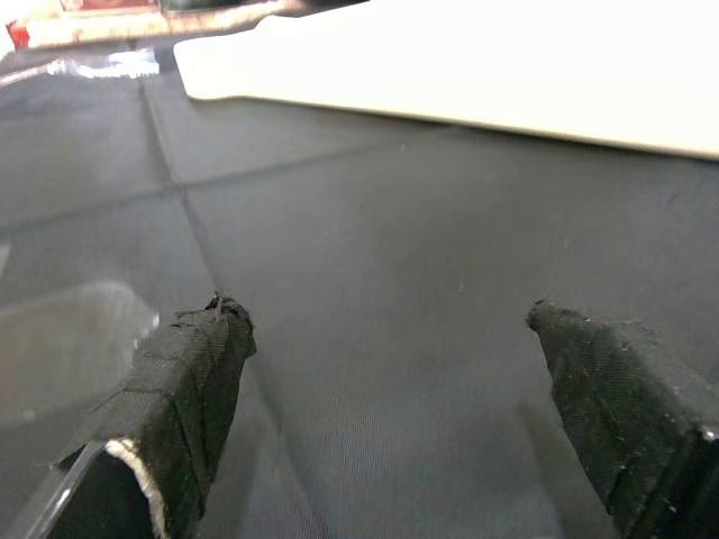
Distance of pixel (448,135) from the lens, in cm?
29.7 cm

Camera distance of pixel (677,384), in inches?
2.5 in

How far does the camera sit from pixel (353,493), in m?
0.126 m

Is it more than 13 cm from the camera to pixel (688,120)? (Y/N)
Y

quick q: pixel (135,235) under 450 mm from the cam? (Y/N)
Y

